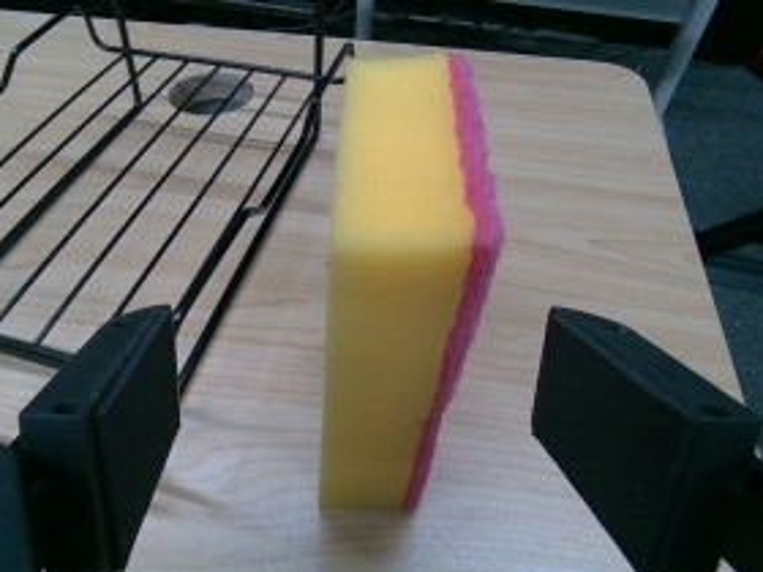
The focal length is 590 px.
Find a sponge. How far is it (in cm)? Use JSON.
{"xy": [407, 273], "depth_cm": 10.4}
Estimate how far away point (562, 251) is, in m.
0.257
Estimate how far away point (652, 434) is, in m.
0.074
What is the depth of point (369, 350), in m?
0.121
